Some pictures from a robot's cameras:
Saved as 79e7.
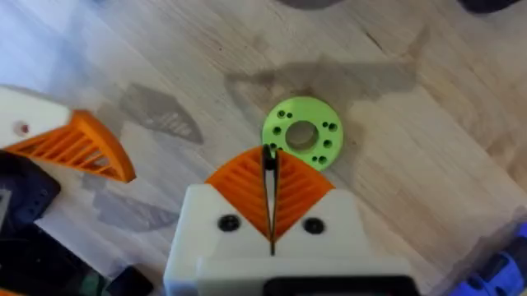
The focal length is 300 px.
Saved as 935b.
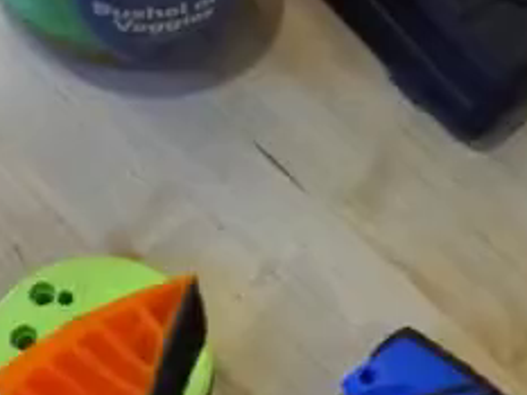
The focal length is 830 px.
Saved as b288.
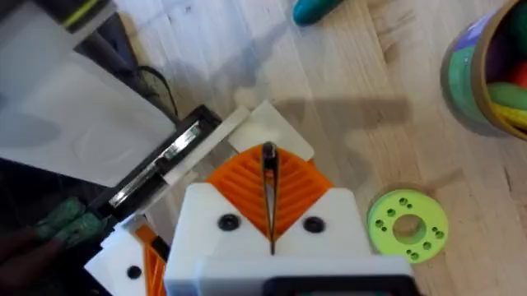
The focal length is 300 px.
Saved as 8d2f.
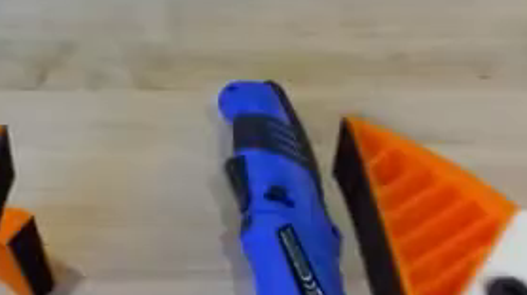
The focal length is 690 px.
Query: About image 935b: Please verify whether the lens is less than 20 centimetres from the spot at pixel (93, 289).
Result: no
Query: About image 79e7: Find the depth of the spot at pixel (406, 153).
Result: About 34.9 centimetres.
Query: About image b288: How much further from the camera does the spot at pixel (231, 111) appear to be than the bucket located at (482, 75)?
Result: 13.1 centimetres behind.
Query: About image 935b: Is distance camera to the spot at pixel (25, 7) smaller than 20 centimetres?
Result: no
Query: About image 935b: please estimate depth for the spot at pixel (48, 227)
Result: 37.8 centimetres.
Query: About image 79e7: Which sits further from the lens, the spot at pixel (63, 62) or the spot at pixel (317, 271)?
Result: Probably the spot at pixel (63, 62).
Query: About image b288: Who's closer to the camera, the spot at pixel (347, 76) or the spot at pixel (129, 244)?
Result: The spot at pixel (129, 244) is in front.
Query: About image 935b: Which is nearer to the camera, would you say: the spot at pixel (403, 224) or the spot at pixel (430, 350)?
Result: The spot at pixel (430, 350).
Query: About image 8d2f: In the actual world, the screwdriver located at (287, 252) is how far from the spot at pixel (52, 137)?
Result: About 17.6 centimetres, straight-line.
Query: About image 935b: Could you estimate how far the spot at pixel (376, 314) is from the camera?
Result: 38.0 centimetres from the camera.
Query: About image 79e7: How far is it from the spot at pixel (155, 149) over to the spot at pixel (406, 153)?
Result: I'd say 29.5 centimetres.
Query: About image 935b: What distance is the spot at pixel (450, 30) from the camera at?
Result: The depth is 38.5 centimetres.
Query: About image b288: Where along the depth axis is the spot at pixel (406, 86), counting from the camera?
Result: Close to 35.1 centimetres.
